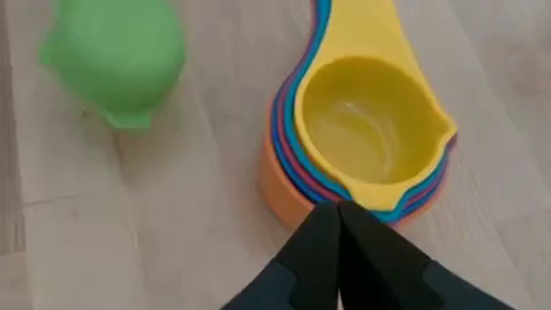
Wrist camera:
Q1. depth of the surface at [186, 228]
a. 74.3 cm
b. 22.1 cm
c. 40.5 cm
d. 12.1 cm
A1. b

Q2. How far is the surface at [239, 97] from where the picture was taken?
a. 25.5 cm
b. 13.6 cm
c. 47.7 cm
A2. a

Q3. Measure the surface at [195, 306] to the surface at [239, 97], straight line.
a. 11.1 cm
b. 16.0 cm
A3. a

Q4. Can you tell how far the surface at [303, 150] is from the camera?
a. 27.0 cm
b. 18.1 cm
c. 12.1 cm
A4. b

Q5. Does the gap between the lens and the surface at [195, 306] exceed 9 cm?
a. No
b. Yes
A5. b

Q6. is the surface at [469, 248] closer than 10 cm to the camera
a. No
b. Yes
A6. a

